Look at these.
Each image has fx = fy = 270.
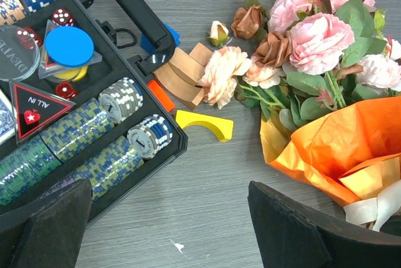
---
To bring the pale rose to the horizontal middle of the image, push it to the left.
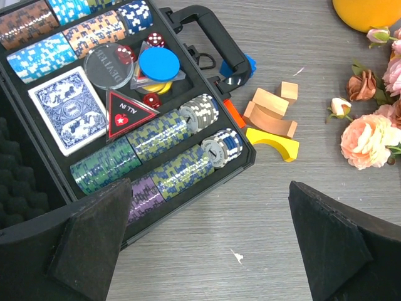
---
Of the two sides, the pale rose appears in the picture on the right.
